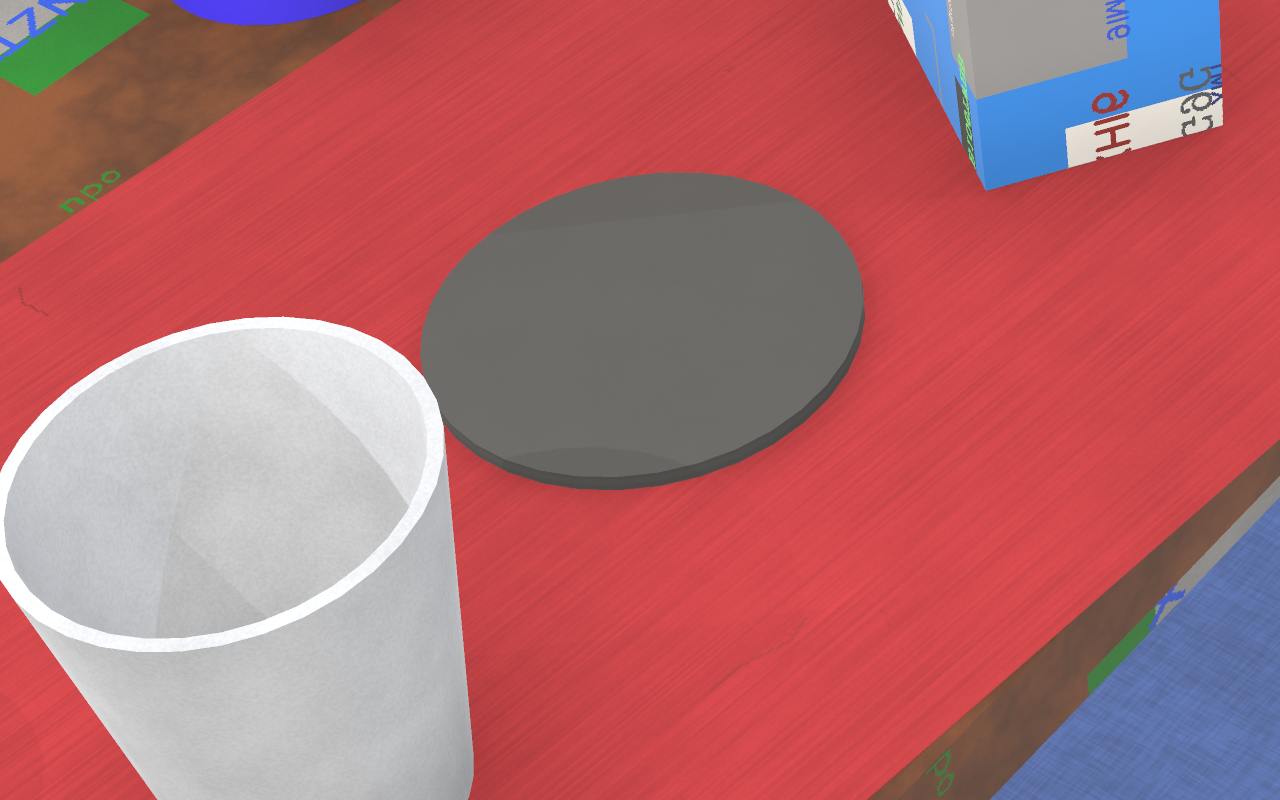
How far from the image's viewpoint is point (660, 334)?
0.654 m

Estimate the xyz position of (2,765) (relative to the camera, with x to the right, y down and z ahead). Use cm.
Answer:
(-12.9, 7.4, 59.9)

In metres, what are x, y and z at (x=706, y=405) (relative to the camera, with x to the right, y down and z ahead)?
(0.014, 0.001, 0.635)

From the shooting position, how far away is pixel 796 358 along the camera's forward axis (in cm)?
64.1

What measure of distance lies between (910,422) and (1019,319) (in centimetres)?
3.8

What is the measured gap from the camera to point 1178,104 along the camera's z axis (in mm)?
672

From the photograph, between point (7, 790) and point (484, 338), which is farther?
point (484, 338)

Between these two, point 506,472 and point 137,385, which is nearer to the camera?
point 137,385

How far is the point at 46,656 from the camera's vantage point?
619 mm

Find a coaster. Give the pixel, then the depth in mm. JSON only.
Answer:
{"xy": [643, 330], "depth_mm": 656}

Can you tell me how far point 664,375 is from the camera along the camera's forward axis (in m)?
0.644

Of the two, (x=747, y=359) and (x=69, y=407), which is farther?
(x=747, y=359)

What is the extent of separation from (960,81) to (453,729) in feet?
0.681

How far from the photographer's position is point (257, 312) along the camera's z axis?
688mm

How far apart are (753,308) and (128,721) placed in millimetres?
194

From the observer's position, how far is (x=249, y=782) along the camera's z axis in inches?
20.66

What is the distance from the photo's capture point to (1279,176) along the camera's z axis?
0.665m

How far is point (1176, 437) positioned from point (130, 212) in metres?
0.265
